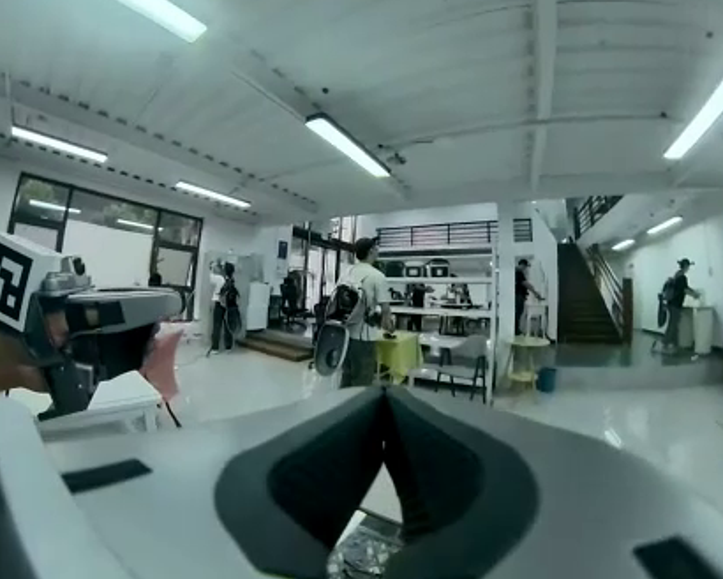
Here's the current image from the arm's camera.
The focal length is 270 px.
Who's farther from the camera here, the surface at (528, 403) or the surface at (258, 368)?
surface at (258, 368)

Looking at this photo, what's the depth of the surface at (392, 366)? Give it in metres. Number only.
2.59

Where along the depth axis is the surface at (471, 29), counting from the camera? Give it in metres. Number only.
1.12

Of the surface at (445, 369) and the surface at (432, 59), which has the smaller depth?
surface at (432, 59)

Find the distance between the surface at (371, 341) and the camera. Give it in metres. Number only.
2.27

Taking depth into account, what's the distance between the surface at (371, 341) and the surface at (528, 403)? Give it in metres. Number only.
1.95

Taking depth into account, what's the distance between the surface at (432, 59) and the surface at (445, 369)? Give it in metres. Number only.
2.82

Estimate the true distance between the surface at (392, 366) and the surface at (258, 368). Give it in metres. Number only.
2.33

